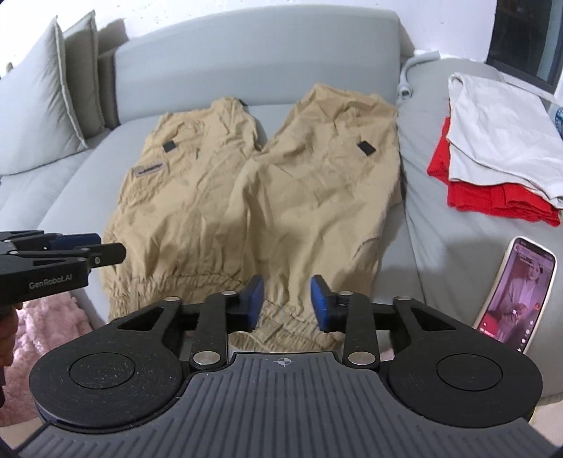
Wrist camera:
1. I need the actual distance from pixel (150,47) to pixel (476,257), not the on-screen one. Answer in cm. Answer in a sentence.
Going straight from pixel (150,47) to pixel (476,257) covers 93.9 centimeters.
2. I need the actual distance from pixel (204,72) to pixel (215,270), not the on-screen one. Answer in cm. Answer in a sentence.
Going straight from pixel (204,72) to pixel (215,270) covers 58.0 centimeters.
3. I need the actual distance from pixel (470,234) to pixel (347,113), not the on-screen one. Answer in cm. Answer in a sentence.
Going straight from pixel (470,234) to pixel (347,113) covers 36.2 centimeters.
